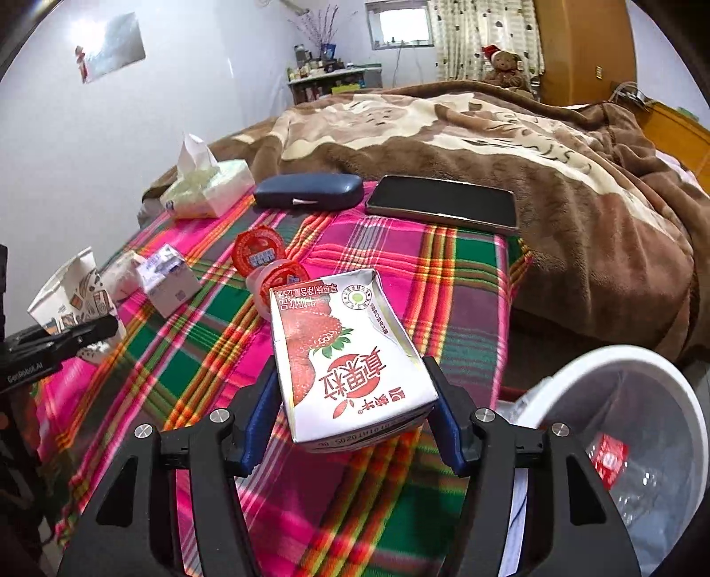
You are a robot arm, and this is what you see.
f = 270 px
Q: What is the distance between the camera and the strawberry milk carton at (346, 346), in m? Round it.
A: 0.10 meters.
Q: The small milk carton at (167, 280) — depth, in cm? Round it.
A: 21 centimeters.
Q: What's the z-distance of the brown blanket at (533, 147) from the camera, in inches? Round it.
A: 20 inches.
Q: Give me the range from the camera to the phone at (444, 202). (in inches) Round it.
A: 10 inches.
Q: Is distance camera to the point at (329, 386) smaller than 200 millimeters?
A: Yes.
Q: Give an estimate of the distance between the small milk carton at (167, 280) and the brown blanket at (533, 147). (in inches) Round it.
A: 31 inches.
